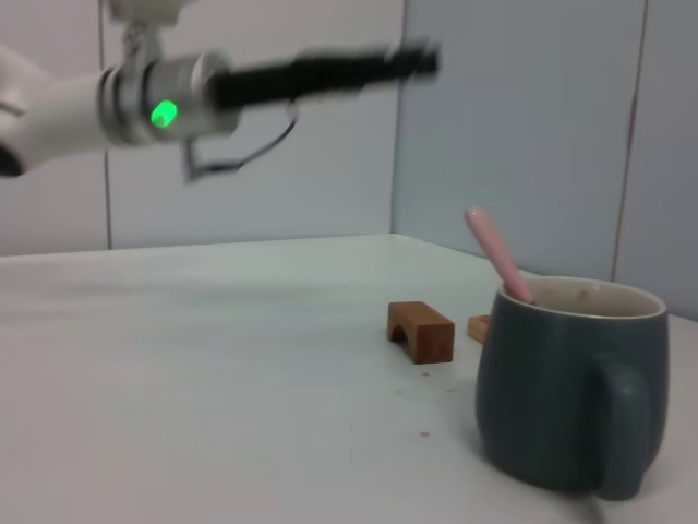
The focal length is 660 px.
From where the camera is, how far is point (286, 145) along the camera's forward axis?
905mm

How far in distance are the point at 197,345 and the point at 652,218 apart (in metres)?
0.46

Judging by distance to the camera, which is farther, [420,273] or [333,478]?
[420,273]

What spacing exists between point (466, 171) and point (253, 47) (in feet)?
1.05

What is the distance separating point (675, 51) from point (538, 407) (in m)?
0.47

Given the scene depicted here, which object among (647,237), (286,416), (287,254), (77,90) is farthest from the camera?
(287,254)

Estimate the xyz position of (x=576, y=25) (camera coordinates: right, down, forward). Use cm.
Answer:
(23.6, -25.5, 71.6)

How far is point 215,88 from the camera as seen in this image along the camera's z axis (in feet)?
1.57

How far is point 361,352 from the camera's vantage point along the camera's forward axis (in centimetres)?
49.1

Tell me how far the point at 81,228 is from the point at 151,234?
0.08 meters

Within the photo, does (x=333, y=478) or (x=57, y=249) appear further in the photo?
(x=57, y=249)

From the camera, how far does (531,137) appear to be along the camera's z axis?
780 millimetres

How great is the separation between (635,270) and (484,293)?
0.514ft

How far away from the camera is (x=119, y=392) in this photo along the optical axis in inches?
15.92

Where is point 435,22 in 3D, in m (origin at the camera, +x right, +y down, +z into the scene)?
(0.107, -0.325, 0.896)

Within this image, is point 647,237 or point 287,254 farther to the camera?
point 287,254

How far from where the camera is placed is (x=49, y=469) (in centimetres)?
31.5

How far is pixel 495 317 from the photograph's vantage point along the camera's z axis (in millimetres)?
327

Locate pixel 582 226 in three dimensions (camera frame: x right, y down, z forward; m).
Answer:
(0.250, -0.041, 0.733)

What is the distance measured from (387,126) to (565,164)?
0.31m

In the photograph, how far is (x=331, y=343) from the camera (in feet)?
1.67

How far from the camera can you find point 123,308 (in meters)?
0.57

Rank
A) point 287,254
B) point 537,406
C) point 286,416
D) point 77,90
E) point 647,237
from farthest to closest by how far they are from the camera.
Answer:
point 287,254, point 647,237, point 77,90, point 286,416, point 537,406
